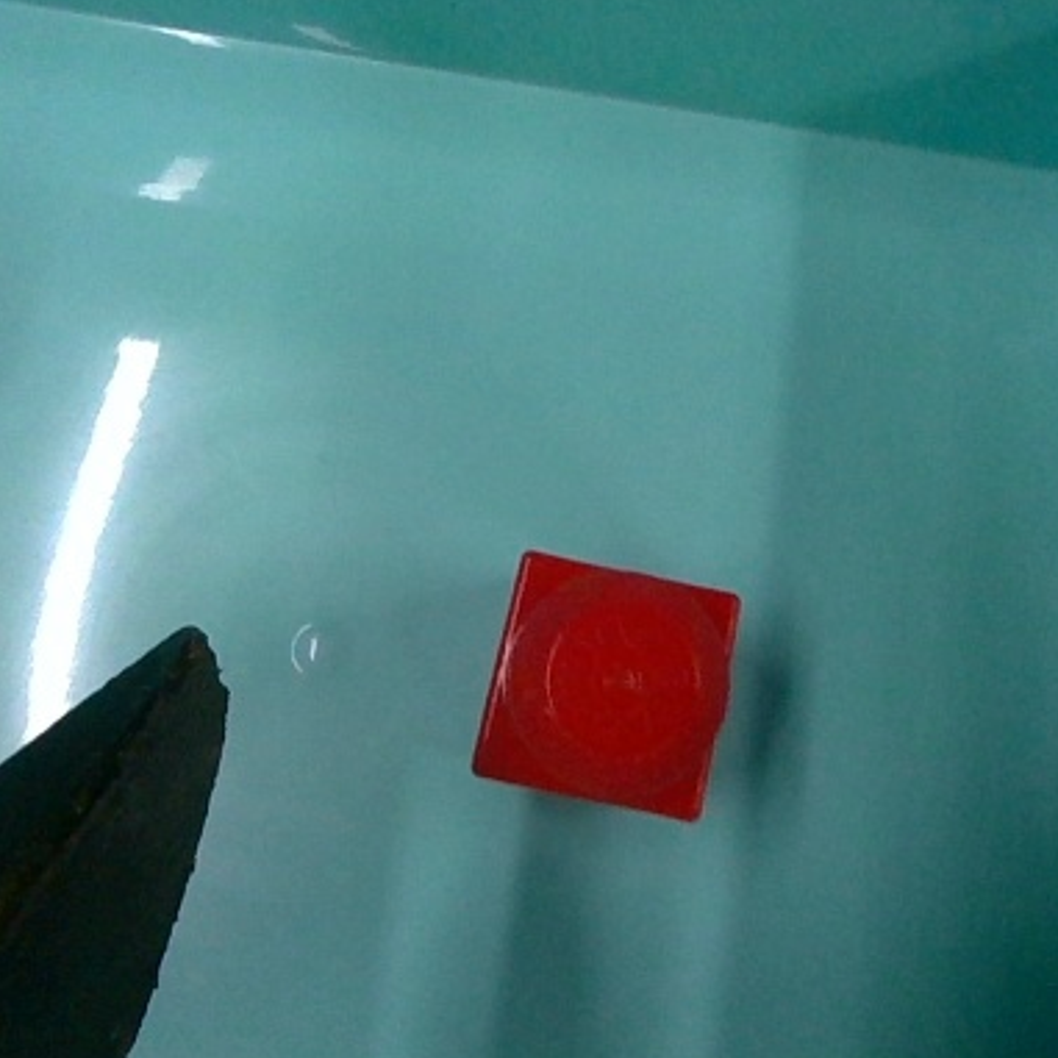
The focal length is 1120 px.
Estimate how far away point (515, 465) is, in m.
0.183
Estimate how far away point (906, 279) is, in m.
0.193
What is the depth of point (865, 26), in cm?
16.1
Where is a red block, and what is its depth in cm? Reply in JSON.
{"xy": [609, 687], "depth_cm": 14.0}
